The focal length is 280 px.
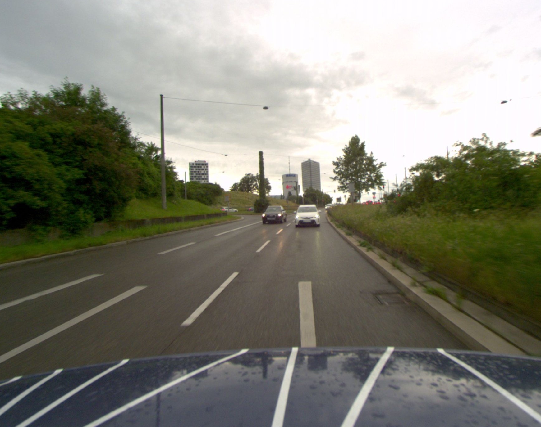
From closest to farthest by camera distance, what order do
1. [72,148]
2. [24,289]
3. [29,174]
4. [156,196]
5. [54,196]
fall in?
[24,289] < [29,174] < [54,196] < [72,148] < [156,196]

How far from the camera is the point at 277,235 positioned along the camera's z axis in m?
15.9

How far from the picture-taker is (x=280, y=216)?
2474cm

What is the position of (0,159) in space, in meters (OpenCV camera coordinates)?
(-8.97, -1.82, 10.12)

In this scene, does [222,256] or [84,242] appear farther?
[84,242]

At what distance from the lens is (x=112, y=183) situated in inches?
671

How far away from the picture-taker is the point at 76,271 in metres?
8.36

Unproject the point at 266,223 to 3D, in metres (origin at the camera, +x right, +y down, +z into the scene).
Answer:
(-0.51, 0.85, 25.31)

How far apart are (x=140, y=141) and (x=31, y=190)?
23.1 metres

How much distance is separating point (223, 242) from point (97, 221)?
8.06 meters

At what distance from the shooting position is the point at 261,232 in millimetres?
17746

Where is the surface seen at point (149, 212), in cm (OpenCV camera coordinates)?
(-944, -14, 2268)

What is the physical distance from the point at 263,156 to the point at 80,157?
42220 mm

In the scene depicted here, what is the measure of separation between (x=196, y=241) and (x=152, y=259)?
4.61 meters

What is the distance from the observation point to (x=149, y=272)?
25.9ft

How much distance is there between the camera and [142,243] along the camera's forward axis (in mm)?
14531

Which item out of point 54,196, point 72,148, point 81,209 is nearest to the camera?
point 54,196

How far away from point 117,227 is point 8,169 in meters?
6.48

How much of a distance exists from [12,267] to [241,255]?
254 inches

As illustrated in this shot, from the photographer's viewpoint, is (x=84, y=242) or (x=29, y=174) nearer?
(x=29, y=174)

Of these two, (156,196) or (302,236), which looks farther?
(156,196)

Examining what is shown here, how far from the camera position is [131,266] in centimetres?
884

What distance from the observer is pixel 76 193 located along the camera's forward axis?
1353 cm
